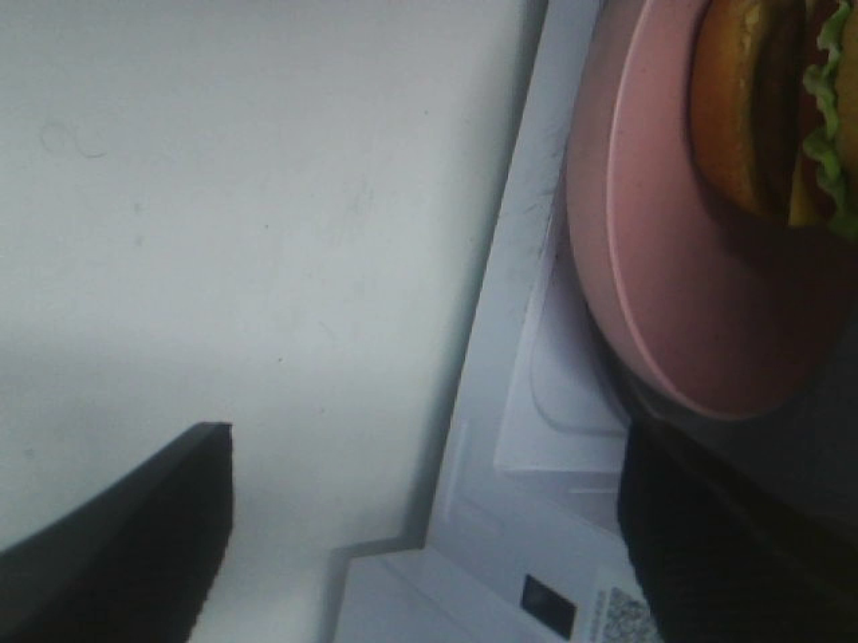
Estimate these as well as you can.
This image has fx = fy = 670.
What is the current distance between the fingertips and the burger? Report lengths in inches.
9.5 inches
